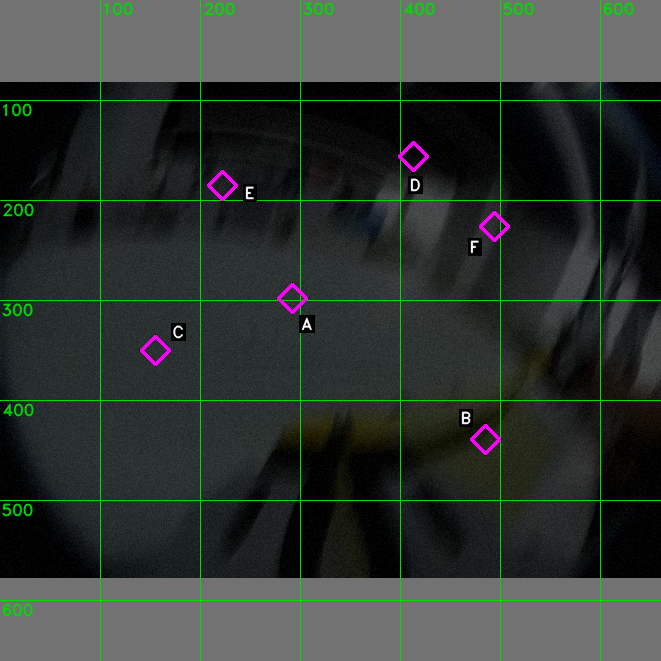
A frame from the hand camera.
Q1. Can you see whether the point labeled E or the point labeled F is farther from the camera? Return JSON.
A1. {"value": "point labeled F"}

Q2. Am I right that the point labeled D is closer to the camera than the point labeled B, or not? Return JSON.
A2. {"value": false}

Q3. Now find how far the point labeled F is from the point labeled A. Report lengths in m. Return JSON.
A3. {"value_m": 4.58}

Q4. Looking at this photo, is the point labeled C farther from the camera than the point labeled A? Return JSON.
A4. {"value": false}

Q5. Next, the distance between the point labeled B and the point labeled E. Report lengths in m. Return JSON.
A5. {"value_m": 2.28}

